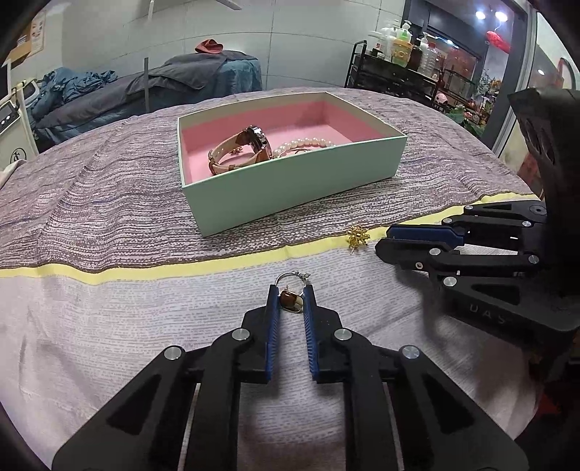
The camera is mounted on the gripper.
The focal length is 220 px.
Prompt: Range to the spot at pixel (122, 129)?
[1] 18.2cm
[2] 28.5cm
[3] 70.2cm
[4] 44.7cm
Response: 2

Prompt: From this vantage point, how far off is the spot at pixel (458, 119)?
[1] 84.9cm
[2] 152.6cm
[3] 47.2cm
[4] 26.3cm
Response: 2

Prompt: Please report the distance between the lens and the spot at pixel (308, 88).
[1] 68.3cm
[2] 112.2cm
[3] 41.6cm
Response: 3

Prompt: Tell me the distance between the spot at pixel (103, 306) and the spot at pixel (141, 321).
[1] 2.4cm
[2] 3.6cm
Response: 2

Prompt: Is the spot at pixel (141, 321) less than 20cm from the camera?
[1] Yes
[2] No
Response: 1

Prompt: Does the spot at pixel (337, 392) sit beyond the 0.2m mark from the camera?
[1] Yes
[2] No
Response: 2

